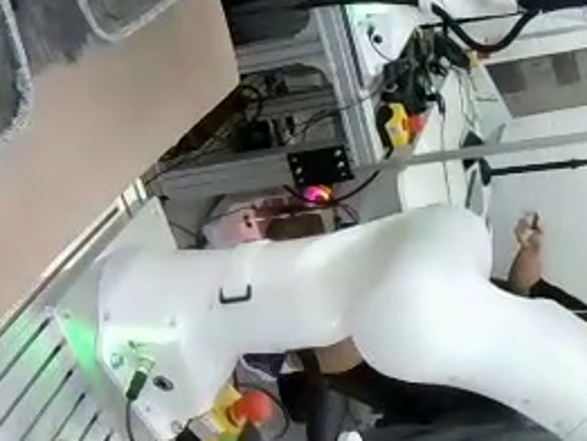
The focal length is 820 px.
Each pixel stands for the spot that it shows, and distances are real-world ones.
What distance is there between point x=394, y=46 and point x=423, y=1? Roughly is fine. 15 cm.
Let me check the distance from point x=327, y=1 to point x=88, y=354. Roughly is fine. 110 cm.
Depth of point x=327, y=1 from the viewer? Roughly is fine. 170 cm.
